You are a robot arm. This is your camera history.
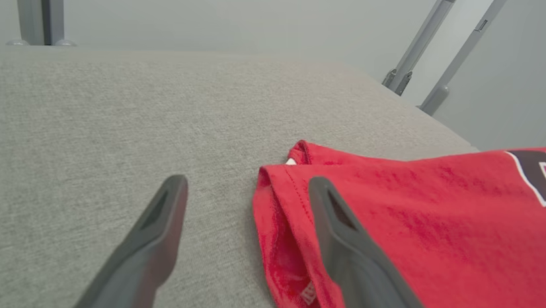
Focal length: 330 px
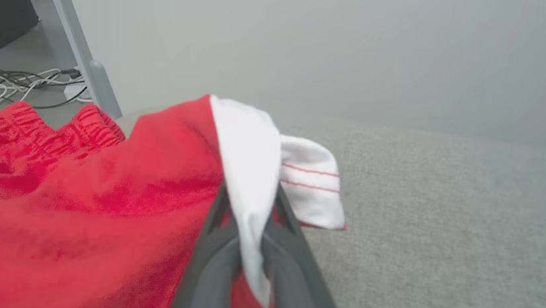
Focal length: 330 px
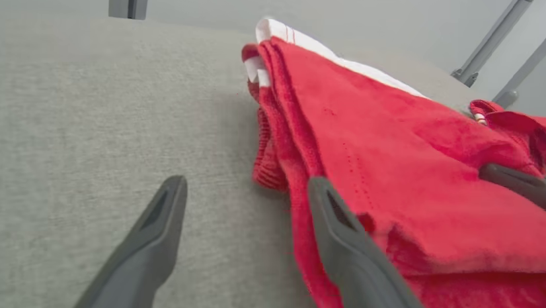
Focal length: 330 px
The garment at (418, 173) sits 15.3 cm from the camera.
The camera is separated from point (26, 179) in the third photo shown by 12.8 cm.
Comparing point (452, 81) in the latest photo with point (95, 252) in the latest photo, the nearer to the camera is point (95, 252) in the latest photo.
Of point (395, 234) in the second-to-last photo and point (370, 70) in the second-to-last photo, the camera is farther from point (370, 70) in the second-to-last photo.
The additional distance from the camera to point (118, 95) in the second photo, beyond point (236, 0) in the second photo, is 21.4 cm.
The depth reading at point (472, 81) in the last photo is 108.5 cm.
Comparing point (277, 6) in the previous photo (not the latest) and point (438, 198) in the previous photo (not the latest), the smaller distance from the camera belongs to point (438, 198) in the previous photo (not the latest).
